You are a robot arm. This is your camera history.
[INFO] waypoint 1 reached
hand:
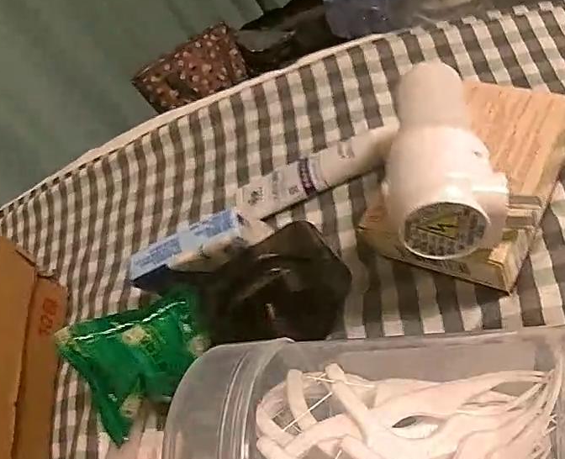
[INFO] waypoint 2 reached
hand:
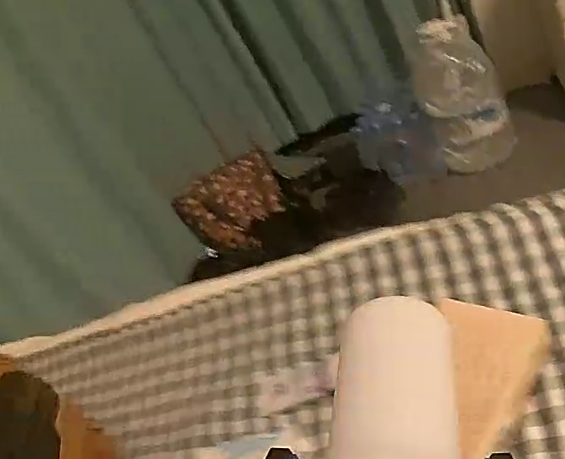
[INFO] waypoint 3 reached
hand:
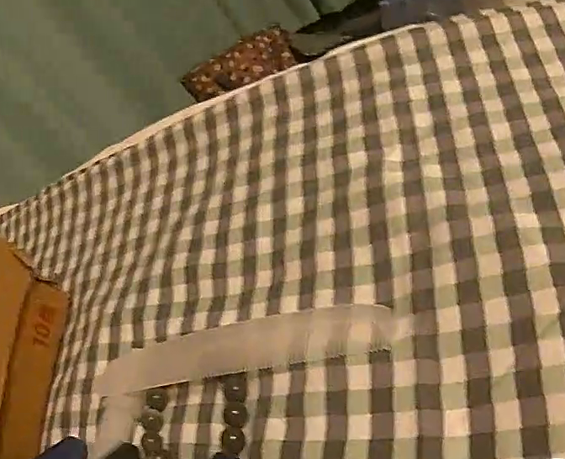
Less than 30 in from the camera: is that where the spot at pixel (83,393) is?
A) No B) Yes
B)
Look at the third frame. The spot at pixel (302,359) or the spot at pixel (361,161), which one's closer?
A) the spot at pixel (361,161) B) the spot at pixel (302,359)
B)
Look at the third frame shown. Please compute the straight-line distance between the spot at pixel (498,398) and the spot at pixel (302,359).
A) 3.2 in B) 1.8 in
A)
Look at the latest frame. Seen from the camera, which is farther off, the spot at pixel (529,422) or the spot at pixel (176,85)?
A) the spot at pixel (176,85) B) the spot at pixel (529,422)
A)
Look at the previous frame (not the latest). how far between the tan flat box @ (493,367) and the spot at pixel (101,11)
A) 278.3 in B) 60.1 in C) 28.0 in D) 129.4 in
B)
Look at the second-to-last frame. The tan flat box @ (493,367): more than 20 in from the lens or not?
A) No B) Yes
A)
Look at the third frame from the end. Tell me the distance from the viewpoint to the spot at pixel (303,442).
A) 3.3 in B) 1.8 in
A)
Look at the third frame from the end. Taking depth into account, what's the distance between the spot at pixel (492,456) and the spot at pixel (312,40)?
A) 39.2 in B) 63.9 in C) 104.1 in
B)
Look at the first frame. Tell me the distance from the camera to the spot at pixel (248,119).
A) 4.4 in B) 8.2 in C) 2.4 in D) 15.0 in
D)
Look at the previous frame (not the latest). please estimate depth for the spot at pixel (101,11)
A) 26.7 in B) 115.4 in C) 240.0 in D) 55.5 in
D)
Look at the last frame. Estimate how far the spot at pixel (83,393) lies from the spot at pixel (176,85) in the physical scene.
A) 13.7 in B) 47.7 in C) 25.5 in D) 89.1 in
B)
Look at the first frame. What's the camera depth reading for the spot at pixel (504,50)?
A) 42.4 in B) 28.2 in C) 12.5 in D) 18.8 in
C)
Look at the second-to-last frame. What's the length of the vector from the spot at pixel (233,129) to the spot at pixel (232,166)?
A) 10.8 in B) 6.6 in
A)
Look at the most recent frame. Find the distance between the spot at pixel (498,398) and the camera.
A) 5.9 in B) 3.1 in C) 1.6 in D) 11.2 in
A)
